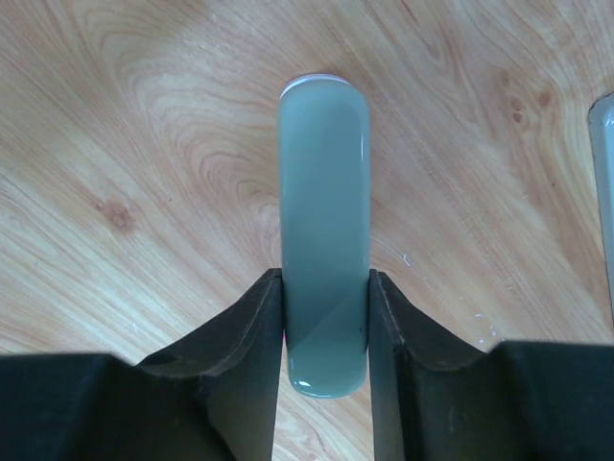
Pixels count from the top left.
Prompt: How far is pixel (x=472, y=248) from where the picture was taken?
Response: 18.4 centimeters.

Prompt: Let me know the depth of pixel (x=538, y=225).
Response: 17.8 centimeters.

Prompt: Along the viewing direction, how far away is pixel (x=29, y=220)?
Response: 17.7 centimeters.

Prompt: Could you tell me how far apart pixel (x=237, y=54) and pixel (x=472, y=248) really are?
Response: 12.8 centimeters.

